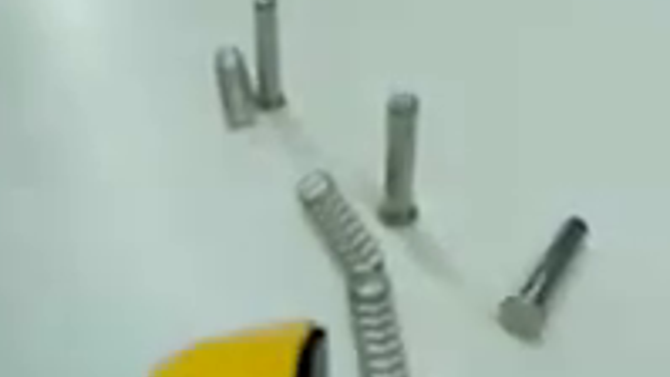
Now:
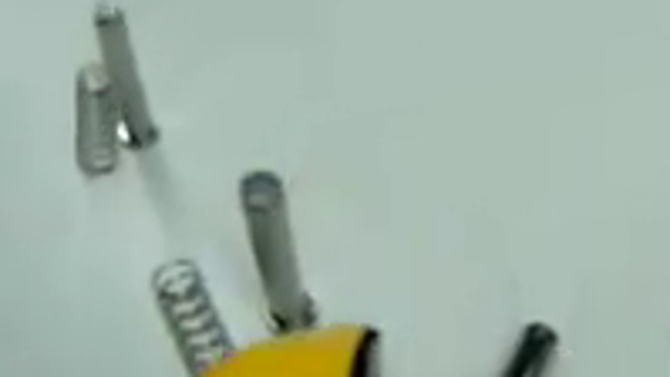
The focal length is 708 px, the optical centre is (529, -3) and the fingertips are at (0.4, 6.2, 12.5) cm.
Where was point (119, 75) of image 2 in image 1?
[264, 51]
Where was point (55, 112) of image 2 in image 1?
[194, 86]
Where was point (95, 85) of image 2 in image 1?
[230, 65]
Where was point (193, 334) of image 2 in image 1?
[327, 227]
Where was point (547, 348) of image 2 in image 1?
[580, 236]
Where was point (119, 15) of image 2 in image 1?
[273, 2]
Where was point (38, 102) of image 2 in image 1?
[174, 82]
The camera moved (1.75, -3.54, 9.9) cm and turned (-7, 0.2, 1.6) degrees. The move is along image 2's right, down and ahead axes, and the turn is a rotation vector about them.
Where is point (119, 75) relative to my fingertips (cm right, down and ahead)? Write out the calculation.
Match in image 1: (264, 51)
Lens distortion: too large to triangulate
Depth by eye ≈ 21.5 cm
Right of the camera ≈ -14.2 cm
Down from the camera ≈ 2.7 cm
Offset = (right, down, depth) - fingertips = (-14.2, 2.7, 21.5) - (0.4, 6.2, 12.5) = (-14.6, -3.5, 9.0) cm
Between the fingers? no
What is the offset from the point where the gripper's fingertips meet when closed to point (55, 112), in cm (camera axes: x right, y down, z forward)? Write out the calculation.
Match in image 1: (194, 86)
Lens distortion: too large to triangulate
Depth by eye ≈ 23.5 cm
Right of the camera ≈ -19.0 cm
Down from the camera ≈ 4.6 cm
Offset = (right, down, depth) - fingertips = (-19.0, 4.6, 23.5) - (0.4, 6.2, 12.5) = (-19.4, -1.6, 11.0) cm
Between the fingers? no
